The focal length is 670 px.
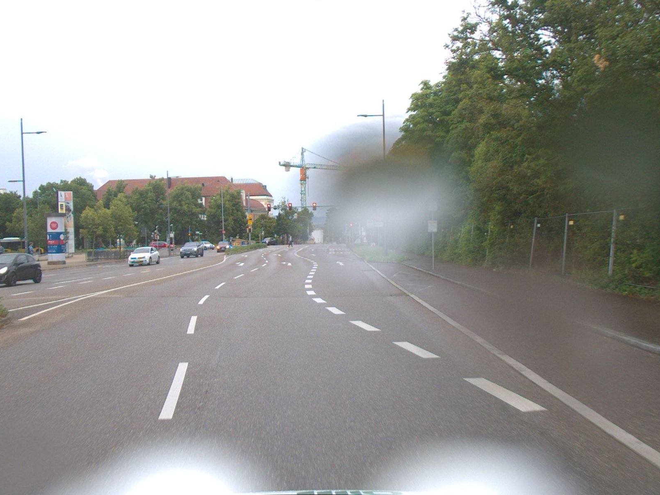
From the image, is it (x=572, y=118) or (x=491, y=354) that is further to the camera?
(x=572, y=118)

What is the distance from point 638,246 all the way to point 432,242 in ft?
114

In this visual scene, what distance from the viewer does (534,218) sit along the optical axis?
2525 cm

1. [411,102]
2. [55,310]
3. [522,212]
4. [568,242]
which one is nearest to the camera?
[55,310]

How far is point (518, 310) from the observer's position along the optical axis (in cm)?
1414

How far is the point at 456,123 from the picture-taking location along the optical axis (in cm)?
4488

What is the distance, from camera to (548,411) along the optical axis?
6.03 meters

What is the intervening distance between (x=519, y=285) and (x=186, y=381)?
13870 mm

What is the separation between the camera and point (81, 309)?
52.0 ft

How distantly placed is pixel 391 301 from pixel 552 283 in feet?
17.9

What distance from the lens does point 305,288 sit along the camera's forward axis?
22.3 m

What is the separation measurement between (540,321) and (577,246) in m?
10.4

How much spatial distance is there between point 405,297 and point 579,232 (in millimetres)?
8508

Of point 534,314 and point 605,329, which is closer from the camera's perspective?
point 605,329

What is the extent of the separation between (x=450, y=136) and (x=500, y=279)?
2327 cm

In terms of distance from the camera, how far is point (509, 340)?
10.1 m

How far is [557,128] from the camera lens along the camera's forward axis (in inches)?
862

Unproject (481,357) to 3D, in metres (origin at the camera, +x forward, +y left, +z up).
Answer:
(9.06, -2.05, -1.41)

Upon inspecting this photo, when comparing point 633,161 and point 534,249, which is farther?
point 534,249

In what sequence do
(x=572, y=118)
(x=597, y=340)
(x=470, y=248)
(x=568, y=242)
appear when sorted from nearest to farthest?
(x=597, y=340) < (x=572, y=118) < (x=568, y=242) < (x=470, y=248)

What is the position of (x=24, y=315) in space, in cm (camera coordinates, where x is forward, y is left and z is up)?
(1453, 674, -142)

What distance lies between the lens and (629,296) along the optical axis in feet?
49.3

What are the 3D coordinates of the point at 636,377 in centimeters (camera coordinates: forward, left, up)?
(740, -336, -136)
